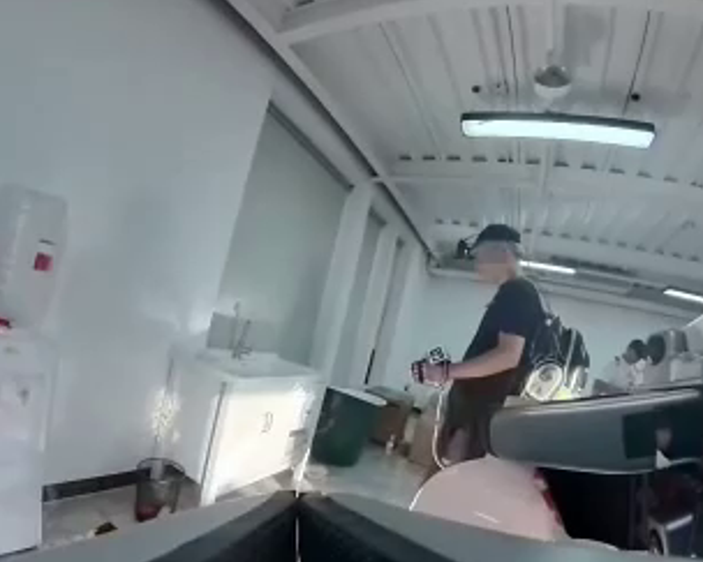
The 3D distance between pixel (x=297, y=373) and pixel (x=28, y=412) comes to 1.50 m.
The estimated depth of pixel (x=181, y=357) from the camera is 1.65 m.
By my estimate, pixel (x=63, y=519) is 0.99 m from the camera.
The distance from the camera to pixel (x=290, y=98) is 2.40 m.
